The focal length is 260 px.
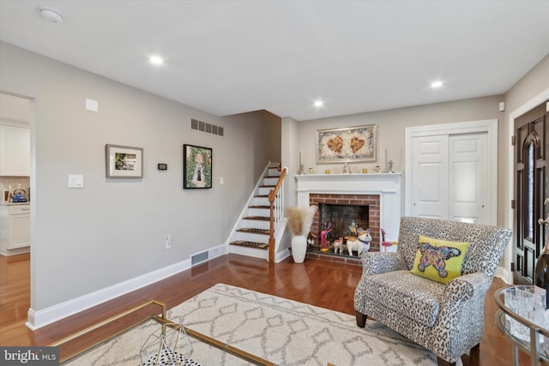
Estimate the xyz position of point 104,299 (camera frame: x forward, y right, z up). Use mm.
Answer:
(2701, -1788, -1225)

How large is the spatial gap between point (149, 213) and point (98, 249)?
2.25 ft

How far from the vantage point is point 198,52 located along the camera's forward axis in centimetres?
224

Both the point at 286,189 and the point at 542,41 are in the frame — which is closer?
the point at 542,41

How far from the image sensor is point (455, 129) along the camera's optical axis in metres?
3.55

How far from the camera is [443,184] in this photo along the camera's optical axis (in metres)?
3.64

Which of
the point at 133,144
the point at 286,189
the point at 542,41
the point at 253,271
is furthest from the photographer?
the point at 286,189

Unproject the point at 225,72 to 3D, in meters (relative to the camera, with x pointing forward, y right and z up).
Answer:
(2.64, -0.51, 1.14)

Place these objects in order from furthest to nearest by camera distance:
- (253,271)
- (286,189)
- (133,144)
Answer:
(286,189)
(253,271)
(133,144)

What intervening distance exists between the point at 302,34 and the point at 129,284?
313cm

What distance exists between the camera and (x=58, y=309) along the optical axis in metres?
2.35

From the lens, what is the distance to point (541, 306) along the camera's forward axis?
4.26ft

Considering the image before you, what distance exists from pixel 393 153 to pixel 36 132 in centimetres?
428

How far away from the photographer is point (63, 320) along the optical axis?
2338mm

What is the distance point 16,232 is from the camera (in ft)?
14.7

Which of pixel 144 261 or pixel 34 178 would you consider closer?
pixel 34 178

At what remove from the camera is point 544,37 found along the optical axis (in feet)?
6.60

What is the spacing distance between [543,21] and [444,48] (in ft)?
1.91

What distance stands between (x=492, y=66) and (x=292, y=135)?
2.71 meters

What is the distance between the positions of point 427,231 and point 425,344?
0.92 meters

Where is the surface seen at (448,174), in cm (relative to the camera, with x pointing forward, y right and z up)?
(362, 245, 12)

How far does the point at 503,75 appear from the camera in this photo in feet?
8.96

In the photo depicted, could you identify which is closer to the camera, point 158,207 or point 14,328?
point 14,328
